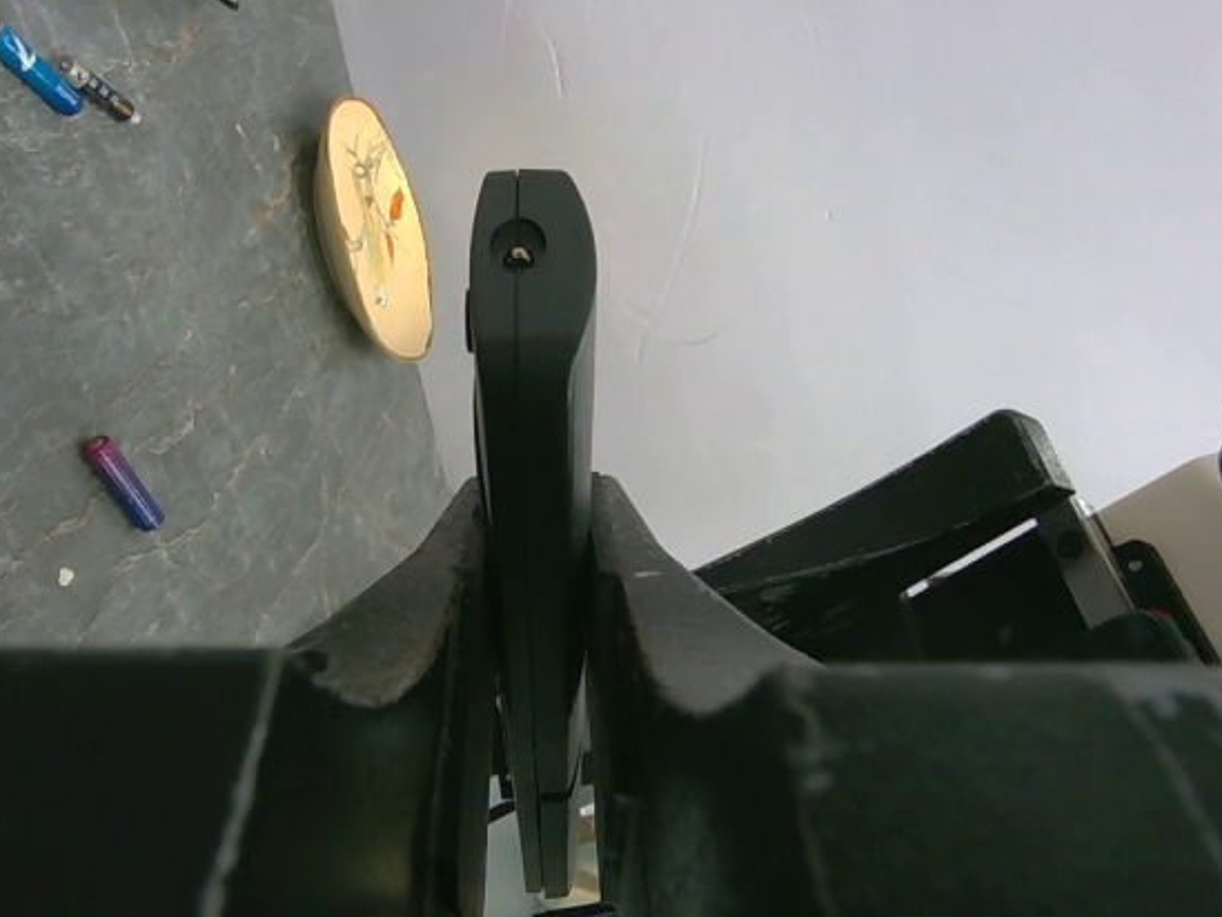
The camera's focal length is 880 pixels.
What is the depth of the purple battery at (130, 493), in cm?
34.6
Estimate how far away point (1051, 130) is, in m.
0.703
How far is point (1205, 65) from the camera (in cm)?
68.0
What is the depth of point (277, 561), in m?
0.446
